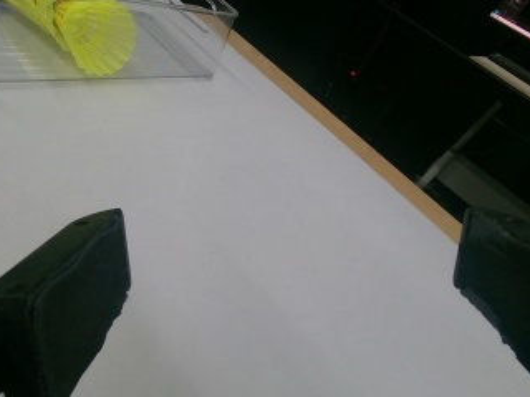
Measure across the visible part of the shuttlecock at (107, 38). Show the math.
Physical size ≈ 5.8 cm
Endpoints: (62, 38), (134, 38)
Size in pixels = 134 - 62 = 72 px
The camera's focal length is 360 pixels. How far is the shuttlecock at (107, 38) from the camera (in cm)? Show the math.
Distance from the camera = focal length * physical size / size in pixels = 360 * 5.8 / 72 = 29.0 cm
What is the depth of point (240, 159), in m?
0.33
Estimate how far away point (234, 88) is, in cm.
42.8
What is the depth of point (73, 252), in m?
0.07
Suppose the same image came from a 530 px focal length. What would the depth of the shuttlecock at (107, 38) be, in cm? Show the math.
Distance from the camera = focal length * physical size / size in pixels = 530 * 5.8 / 72 = 42.7 cm
